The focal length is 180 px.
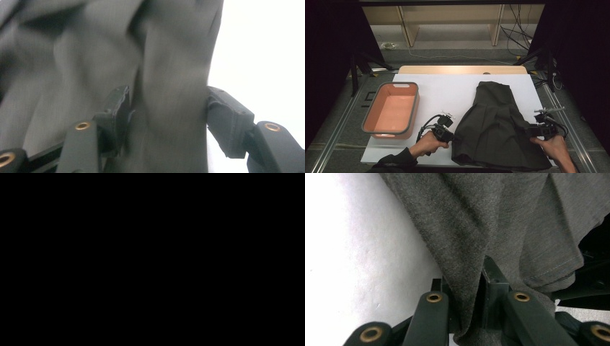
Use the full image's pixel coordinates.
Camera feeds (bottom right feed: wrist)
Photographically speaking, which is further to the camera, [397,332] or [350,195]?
[350,195]

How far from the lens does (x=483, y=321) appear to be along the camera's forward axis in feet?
0.26

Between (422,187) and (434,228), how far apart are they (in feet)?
0.07

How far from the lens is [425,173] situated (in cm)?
9.2

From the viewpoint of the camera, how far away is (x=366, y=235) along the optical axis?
0.12m

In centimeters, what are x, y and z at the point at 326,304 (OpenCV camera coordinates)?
(-7.8, 2.7, 10.6)

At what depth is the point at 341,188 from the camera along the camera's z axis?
120 millimetres

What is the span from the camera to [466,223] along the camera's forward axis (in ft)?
0.31

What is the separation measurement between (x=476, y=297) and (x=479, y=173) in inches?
2.53

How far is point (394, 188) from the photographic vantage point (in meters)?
0.09

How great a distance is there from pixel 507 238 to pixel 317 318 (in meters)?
0.15

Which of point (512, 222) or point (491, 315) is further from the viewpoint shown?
point (512, 222)

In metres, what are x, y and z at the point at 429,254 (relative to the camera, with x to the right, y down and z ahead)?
(-0.023, -0.004, 0.151)

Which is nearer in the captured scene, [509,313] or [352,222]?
[509,313]

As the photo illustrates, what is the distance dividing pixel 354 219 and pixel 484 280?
0.10m

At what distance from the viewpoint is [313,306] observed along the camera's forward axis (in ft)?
0.34

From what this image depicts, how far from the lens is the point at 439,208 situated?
0.307 ft
